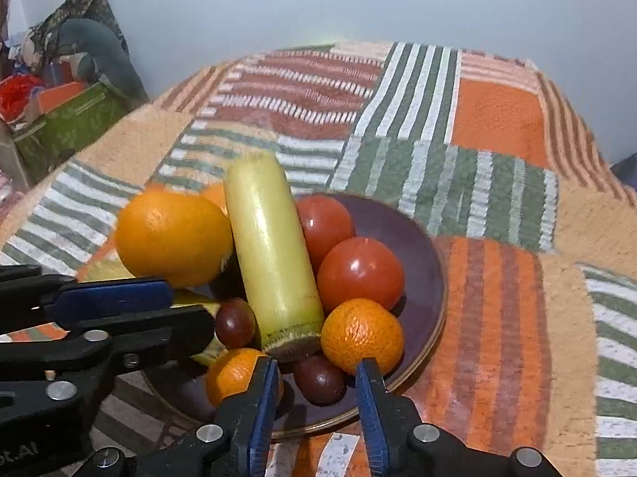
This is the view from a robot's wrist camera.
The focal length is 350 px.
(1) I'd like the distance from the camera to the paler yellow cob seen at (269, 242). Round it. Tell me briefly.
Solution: Close to 7 inches.
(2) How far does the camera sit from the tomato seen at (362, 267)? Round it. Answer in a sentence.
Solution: The camera is 7 inches from the tomato seen at (362, 267).
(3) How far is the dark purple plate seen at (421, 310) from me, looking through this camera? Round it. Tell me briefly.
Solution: 7 inches from the camera.
